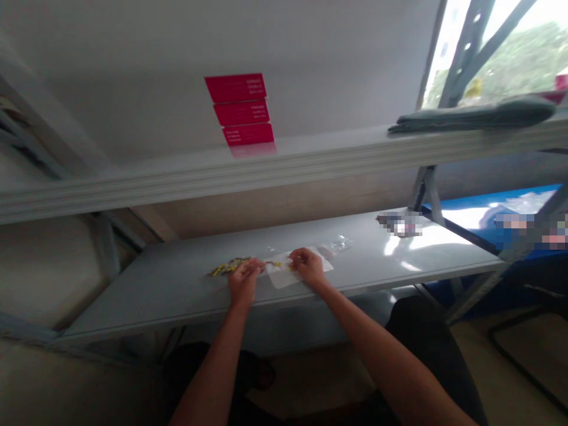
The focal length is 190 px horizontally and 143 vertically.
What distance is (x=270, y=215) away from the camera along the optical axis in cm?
96.2

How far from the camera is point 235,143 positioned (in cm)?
43.8

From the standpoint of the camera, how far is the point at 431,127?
24.7 cm

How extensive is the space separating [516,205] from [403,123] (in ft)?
2.690

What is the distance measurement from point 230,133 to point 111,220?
63.4cm

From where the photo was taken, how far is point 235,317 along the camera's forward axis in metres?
0.380

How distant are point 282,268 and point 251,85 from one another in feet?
1.858

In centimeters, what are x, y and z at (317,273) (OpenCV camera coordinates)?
(8.1, 19.2, 44.3)

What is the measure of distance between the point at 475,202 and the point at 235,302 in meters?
0.969

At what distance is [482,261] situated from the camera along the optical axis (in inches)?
18.27

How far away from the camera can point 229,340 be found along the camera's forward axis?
34.3 cm

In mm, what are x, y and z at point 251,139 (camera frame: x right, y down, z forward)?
(-72, -221, 436)

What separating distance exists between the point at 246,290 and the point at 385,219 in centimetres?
60.6

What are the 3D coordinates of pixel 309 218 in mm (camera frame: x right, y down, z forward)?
(136, 38, 990)

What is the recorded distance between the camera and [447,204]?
0.697 m

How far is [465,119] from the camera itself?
227 millimetres

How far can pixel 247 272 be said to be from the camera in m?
0.512

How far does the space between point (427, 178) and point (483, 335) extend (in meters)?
0.920
